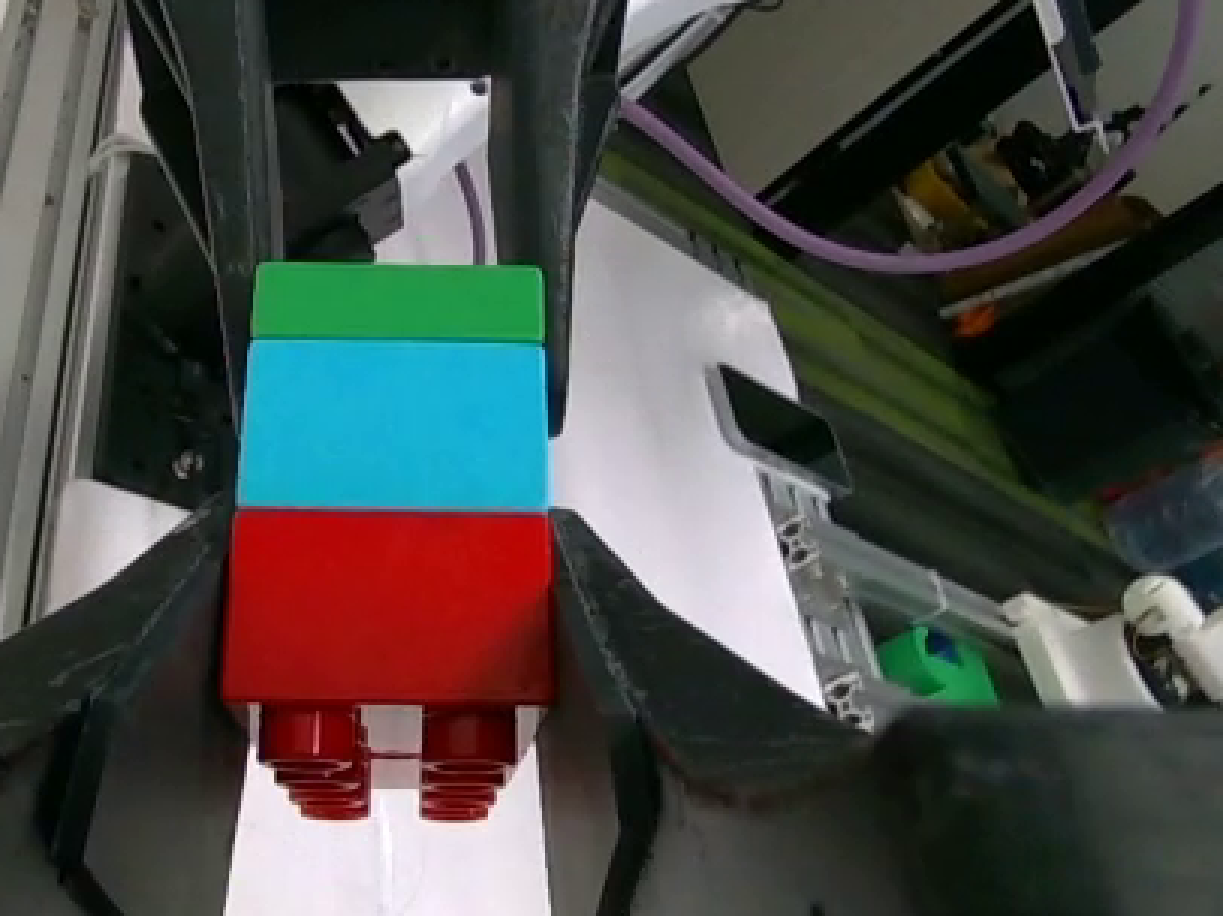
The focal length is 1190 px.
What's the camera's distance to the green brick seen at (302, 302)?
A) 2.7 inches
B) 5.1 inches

B)

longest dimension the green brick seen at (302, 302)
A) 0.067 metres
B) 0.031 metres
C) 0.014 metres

B)

